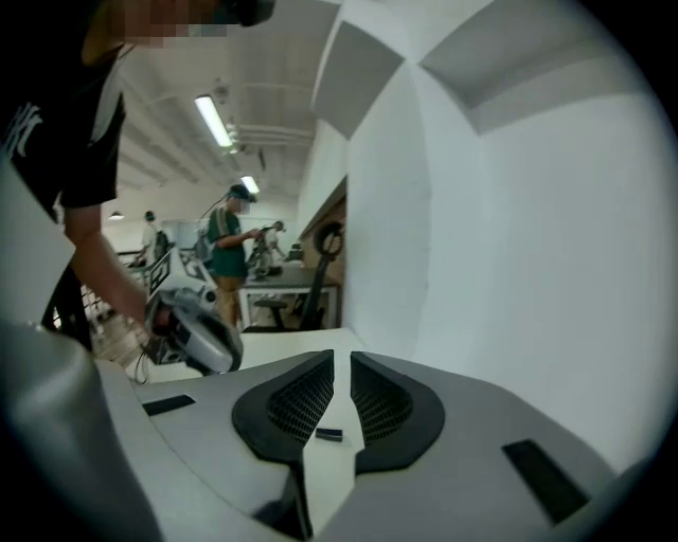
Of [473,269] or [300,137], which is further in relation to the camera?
[300,137]

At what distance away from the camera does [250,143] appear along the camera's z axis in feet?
6.231

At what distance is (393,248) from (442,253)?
0.360 ft

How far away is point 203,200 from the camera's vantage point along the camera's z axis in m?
3.859

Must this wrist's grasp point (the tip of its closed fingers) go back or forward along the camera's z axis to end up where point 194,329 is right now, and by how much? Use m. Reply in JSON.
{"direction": "forward", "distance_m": 0.026}

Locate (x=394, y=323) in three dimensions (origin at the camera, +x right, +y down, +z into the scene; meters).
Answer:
(0.108, 0.099, 0.295)

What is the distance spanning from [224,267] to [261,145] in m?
2.317

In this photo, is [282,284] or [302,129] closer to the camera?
[282,284]

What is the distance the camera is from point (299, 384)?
0.232ft

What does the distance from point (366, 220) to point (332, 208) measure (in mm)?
1052

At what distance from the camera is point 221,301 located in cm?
123.4

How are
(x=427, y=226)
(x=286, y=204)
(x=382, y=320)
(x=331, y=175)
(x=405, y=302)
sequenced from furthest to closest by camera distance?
(x=286, y=204)
(x=331, y=175)
(x=382, y=320)
(x=405, y=302)
(x=427, y=226)

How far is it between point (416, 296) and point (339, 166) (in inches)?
35.03

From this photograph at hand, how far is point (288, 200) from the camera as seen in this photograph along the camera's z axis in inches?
186.76

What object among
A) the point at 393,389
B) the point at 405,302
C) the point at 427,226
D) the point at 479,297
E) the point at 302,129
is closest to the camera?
the point at 393,389

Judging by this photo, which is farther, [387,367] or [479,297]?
[479,297]

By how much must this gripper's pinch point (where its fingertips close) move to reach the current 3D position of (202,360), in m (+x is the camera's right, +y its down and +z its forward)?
(-0.140, 0.041, 0.021)

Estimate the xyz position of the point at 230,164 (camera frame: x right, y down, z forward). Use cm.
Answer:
(-220.8, -220.2, 250.3)

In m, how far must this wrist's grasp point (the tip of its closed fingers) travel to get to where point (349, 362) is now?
0.297

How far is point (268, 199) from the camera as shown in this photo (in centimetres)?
462.0

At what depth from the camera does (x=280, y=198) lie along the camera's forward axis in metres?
4.683

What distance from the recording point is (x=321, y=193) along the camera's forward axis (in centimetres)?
130.2

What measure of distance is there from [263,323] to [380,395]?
54.07 inches

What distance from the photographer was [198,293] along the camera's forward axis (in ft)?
0.624

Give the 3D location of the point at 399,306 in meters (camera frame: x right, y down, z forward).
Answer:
(0.112, 0.062, 0.281)

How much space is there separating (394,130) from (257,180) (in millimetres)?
4495

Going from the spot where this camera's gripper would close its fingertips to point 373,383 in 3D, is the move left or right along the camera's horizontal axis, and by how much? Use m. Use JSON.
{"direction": "right", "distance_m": 0.026}
